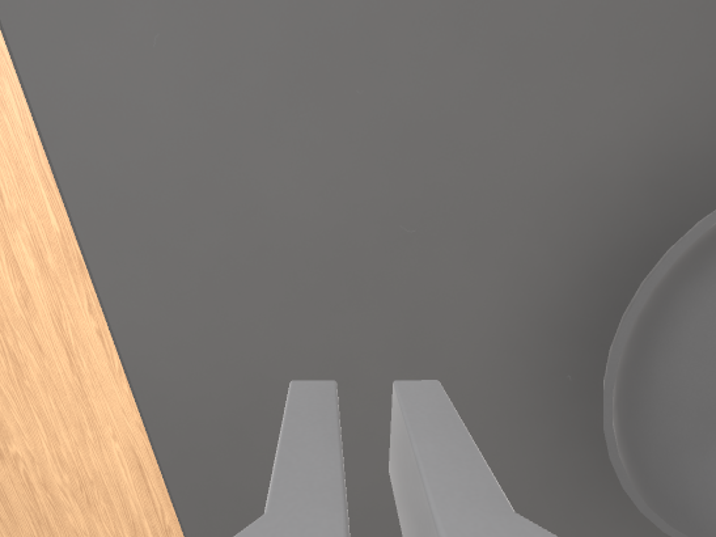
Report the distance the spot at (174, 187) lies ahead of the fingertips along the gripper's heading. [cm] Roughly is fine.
8 centimetres

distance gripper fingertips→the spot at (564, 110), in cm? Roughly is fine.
12 centimetres

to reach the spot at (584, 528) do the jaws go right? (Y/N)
Y

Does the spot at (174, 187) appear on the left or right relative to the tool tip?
Left

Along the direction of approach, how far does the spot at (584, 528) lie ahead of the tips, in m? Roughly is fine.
0.08 metres

